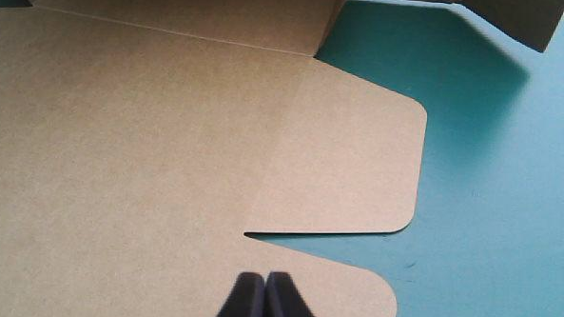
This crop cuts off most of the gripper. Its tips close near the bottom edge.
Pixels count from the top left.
Operator: Project the fingertip-to-box at x=145, y=147 vector onto the approach axis: how long is it?
Robot: about 20.5 centimetres
Operator: Checking alignment with the box at x=145, y=147: does the arm go left or right?
Robot: left
